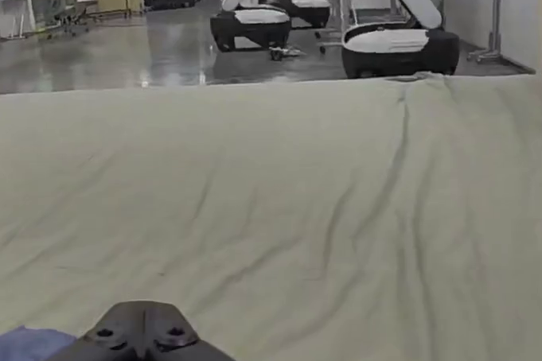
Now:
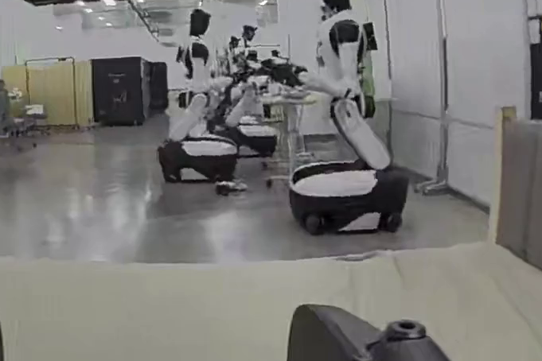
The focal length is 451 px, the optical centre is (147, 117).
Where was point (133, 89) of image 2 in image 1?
out of view
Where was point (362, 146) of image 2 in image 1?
[413, 4]
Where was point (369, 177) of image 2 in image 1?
[420, 36]
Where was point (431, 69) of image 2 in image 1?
out of view
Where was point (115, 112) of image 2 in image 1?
out of view
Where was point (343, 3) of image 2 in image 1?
out of view
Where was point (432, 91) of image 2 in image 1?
out of view
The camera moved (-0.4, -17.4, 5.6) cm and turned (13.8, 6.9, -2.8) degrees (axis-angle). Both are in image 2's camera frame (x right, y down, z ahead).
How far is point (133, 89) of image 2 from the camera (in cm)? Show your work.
In image 1: out of view, so can't triangulate
Depth by eye ~ 817.1 cm
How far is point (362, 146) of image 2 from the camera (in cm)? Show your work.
In image 1: (413, 4)
Lens distortion: too large to triangulate
Depth by eye ~ 248.0 cm
